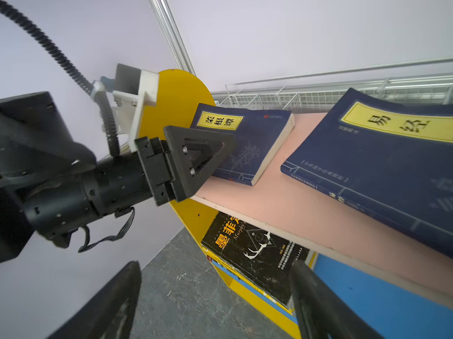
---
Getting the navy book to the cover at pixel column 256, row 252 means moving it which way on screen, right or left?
left

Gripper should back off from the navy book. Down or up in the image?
down

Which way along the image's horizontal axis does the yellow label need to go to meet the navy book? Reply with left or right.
right

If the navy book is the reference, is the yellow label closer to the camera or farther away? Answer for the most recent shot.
farther

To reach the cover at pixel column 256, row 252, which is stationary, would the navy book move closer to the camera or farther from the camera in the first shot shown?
farther

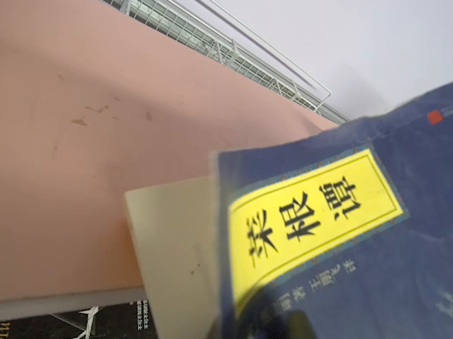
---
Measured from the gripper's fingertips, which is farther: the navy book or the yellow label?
the navy book

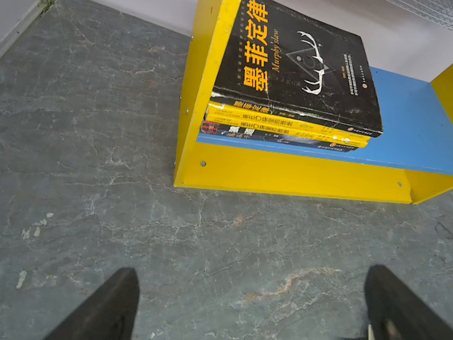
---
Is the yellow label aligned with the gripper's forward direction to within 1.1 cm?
no

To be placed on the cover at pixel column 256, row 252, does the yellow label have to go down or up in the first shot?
down

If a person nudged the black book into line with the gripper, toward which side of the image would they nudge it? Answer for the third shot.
left

